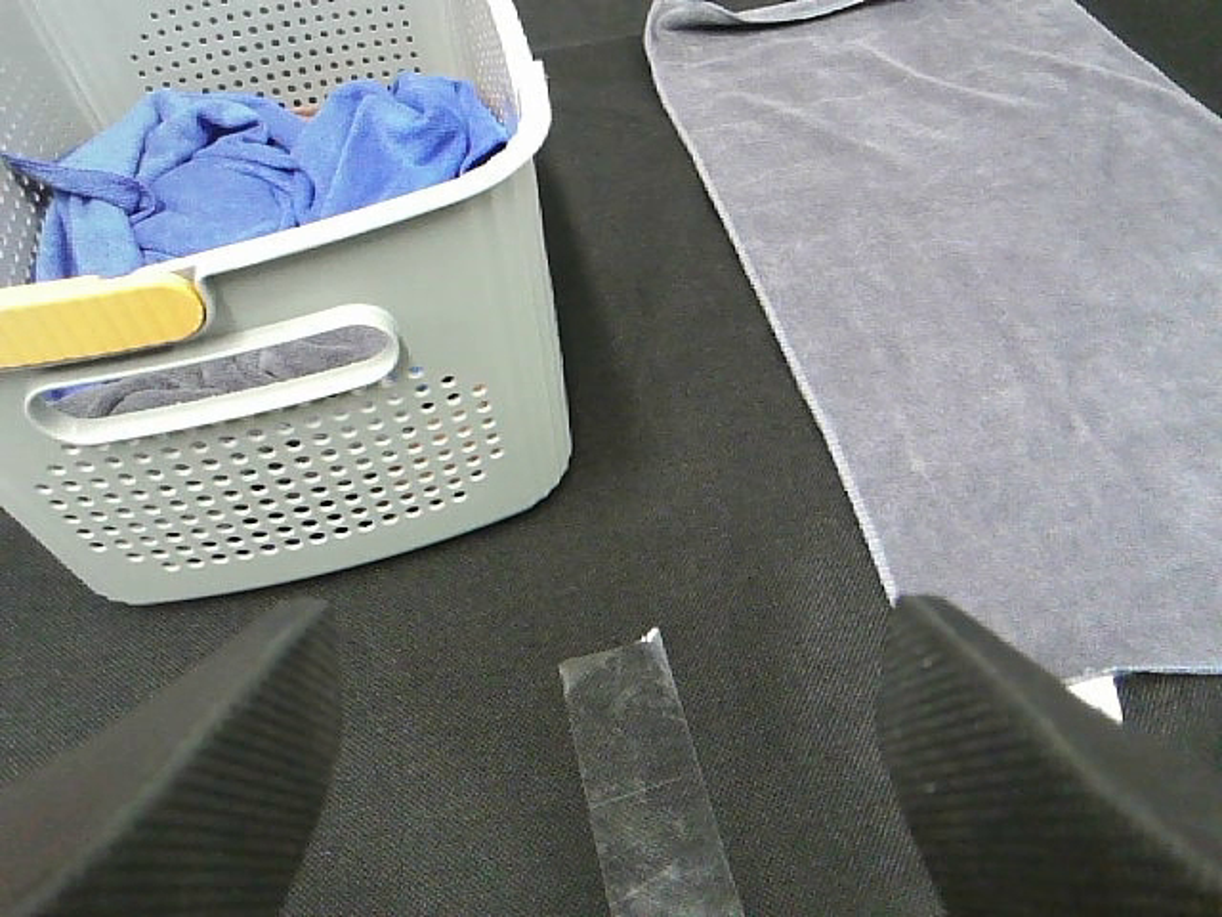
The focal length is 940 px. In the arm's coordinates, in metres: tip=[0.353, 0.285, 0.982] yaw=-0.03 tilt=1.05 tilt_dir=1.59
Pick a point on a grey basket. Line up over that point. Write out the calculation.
Grey basket: pixel (306, 461)
Going straight down, the gripper lands: below the image
Gap right in the image ≈ -0.126 m
Gap up in the image ≈ 0.162 m
Image right, in the arm's axes = (cos(yaw), sin(yaw)) = (cos(-0.03), sin(-0.03)) = (1.000, -0.030)
Image up, in the arm's axes = (-sin(yaw), cos(yaw)) = (0.030, 1.000)
Move = gap right * image right + gap up * image up = -0.126 * (1.000, -0.030) + 0.162 * (0.030, 1.000) = (-0.121, 0.166) m
New position = tip + move = (0.353, 0.285) + (-0.121, 0.166) = (0.232, 0.451) m
Distance to move = sqrt((-0.121)^2 + 0.166^2) = 0.205 m
Lined up to begin with (within 0.02 m)? 0.205 >= 0.02, so no
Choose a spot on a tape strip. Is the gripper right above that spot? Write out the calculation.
Tape strip: pixel (646, 772)
Going straight down, the gripper lands: below the image
Gap right in the image ≈ -0.001 m
Gap up in the image ≈ 0.069 m
Image right, in the arm's axes = (cos(yaw), sin(yaw)) = (cos(-0.03), sin(-0.03)) = (1.000, -0.030)
Image up, in the arm's axes = (-sin(yaw), cos(yaw)) = (0.030, 1.000)
Move = gap right * image right + gap up * image up = -0.001 * (1.000, -0.030) + 0.069 * (0.030, 1.000) = (0.001, 0.069) m
New position = tip + move = (0.353, 0.285) + (0.001, 0.069) = (0.354, 0.354) m
Distance to move = sqrt(0.001^2 + 0.069^2) = 0.069 m
Lined up (within 0.02 m)? 0.069 >= 0.02, so no
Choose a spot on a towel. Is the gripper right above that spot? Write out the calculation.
Towel: pixel (974, 325)
Going straight down, the gripper lands: below the image
Gap right in the image ≈ 0.173 m
Gap up in the image ≈ 0.292 m
Image right, in the arm's axes = (cos(yaw), sin(yaw)) = (cos(-0.03), sin(-0.03)) = (1.000, -0.030)
Image up, in the arm's axes = (-sin(yaw), cos(yaw)) = (0.030, 1.000)
Move = gap right * image right + gap up * image up = 0.173 * (1.000, -0.030) + 0.292 * (0.030, 1.000) = (0.182, 0.287) m
New position = tip + move = (0.353, 0.285) + (0.182, 0.287) = (0.535, 0.572) m
Distance to move = sqrt(0.182^2 + 0.287^2) = 0.340 m
Lined up (within 0.02 m)? 0.340 >= 0.02, so no
